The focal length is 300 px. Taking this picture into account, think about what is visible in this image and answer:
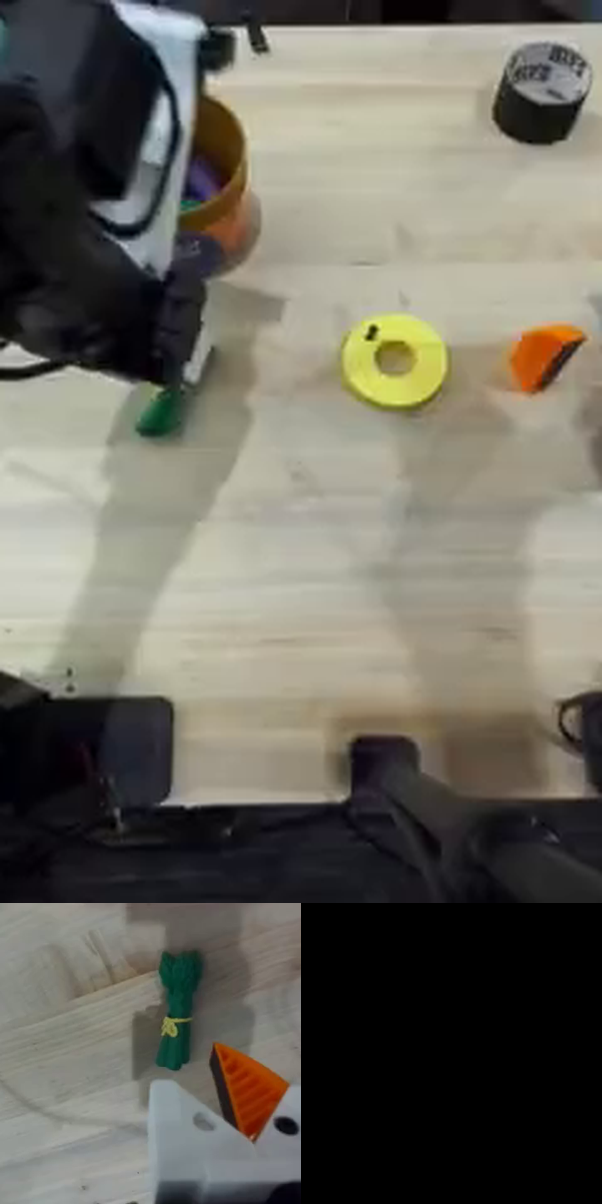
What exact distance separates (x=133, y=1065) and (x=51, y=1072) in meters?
0.077

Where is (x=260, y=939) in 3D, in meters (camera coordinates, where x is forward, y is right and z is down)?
(0.255, 0.090, -0.093)

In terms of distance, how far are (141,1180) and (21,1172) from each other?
125mm

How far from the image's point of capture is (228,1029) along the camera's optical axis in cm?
27.7

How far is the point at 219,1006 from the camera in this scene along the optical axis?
0.270 meters

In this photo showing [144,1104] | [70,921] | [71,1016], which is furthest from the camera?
[144,1104]

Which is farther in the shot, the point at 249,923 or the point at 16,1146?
the point at 16,1146

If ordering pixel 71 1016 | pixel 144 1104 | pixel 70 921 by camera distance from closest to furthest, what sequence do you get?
pixel 70 921
pixel 71 1016
pixel 144 1104

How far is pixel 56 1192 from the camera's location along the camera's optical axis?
0.316m

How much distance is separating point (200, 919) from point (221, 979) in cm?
5.1

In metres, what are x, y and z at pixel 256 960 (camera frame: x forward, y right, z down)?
(0.260, 0.088, -0.078)

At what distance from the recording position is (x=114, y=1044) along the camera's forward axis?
275mm

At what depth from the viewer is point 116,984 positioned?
0.260 metres

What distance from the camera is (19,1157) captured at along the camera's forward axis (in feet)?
0.991

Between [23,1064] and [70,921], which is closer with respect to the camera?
[70,921]

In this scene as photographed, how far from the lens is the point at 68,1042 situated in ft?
0.894

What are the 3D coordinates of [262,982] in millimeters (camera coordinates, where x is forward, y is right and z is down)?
(266, 96, -60)

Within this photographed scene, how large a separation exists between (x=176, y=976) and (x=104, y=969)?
63 millimetres

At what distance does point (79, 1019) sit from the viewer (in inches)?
10.51

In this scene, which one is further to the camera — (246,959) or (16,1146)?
(16,1146)

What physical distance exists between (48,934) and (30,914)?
2.0cm

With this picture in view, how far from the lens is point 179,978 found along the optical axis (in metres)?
0.240

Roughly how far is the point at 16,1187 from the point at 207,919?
1.038ft
